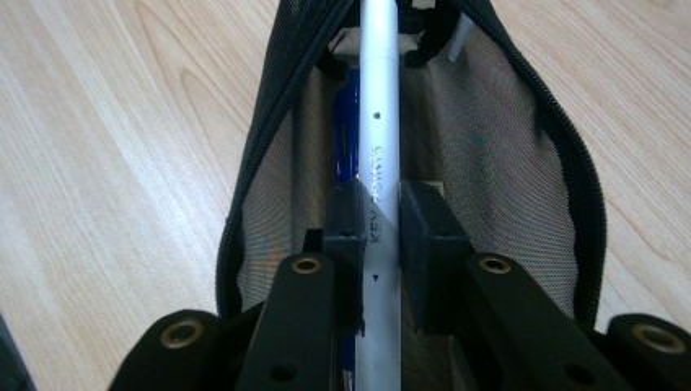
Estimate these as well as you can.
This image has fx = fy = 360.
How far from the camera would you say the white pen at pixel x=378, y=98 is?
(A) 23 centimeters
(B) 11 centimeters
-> B
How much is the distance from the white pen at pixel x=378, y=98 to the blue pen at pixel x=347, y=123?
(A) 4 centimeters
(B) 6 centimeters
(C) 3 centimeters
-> B
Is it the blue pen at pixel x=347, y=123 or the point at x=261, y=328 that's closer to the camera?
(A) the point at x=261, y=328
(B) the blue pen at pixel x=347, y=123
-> A
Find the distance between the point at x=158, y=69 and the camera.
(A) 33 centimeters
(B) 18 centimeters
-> B
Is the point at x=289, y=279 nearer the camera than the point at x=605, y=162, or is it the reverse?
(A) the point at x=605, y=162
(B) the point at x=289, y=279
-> B
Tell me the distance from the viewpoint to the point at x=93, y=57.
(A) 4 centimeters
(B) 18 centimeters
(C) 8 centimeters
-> B
